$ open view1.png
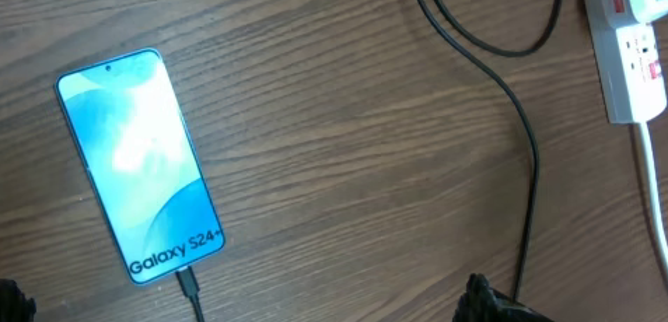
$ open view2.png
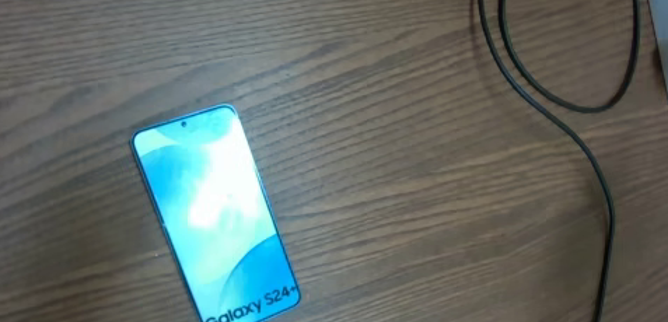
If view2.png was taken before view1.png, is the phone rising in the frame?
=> Yes.
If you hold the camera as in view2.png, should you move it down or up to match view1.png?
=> Down.
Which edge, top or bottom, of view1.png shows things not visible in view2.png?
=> Bottom.
